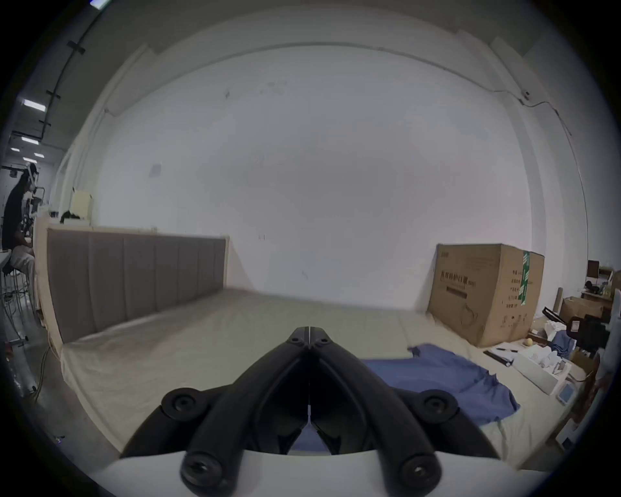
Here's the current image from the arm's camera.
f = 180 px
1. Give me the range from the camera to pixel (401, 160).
1147 mm
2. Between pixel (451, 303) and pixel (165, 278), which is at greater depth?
pixel (451, 303)
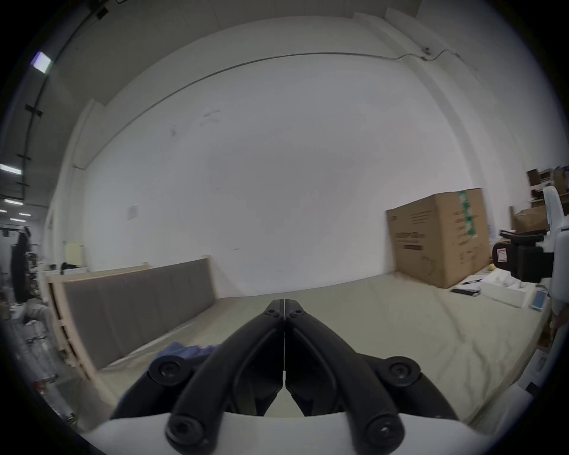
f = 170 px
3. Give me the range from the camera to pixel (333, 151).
1290 mm
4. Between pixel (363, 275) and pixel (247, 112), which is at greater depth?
pixel (247, 112)
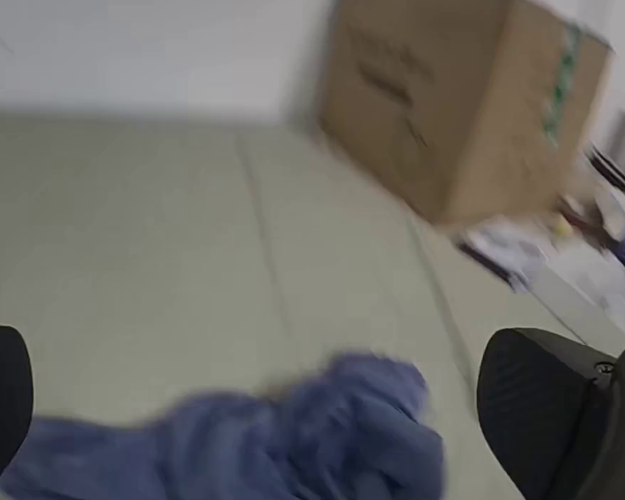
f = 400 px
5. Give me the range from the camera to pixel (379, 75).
962 mm
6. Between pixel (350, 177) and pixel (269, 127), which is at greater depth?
pixel (269, 127)
